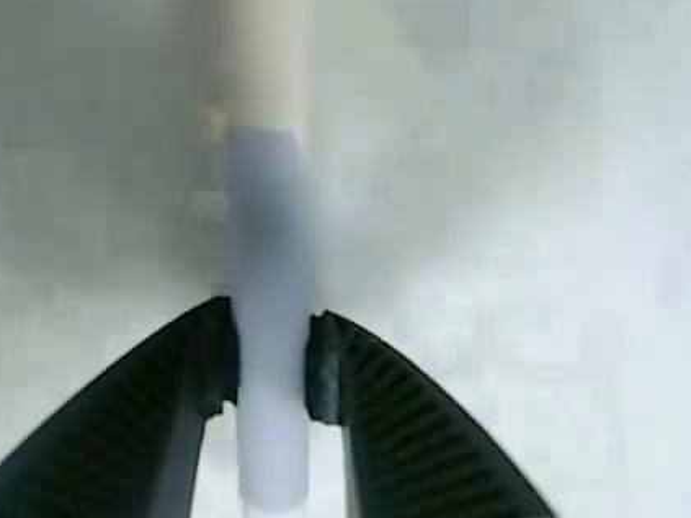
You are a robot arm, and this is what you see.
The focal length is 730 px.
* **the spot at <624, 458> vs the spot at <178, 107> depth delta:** 4 cm
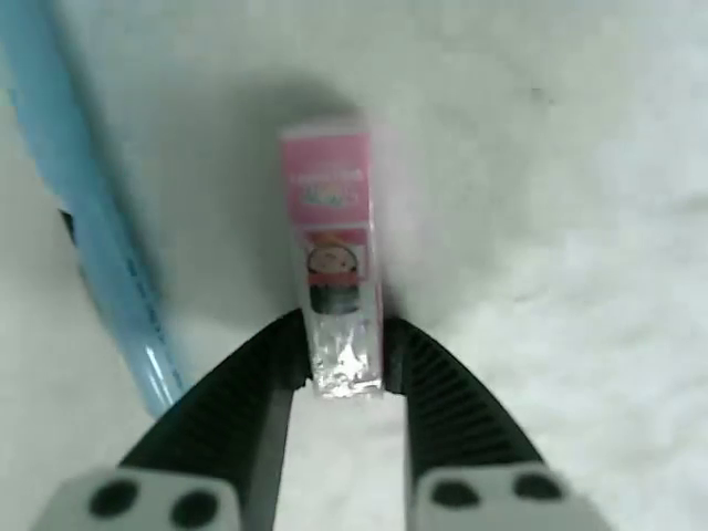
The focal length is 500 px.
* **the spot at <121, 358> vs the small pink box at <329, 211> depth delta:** 4 cm
